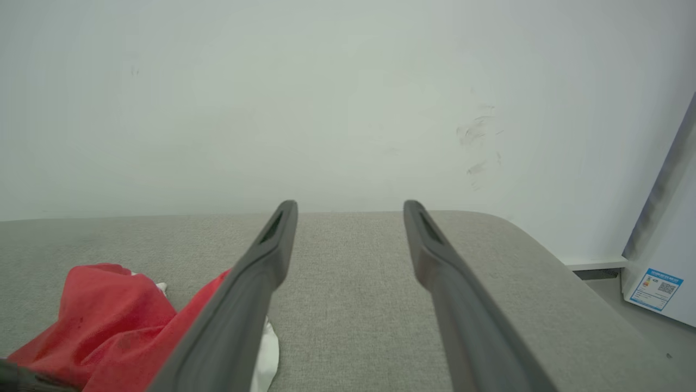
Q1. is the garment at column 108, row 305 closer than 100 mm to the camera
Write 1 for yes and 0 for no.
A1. 0

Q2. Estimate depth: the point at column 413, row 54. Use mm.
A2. approx. 536 mm

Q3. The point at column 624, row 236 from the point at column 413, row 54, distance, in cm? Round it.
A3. approx. 81 cm

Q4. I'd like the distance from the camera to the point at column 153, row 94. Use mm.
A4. approx. 552 mm

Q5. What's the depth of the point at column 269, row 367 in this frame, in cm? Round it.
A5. approx. 21 cm

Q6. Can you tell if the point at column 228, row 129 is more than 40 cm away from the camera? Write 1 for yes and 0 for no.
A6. 1

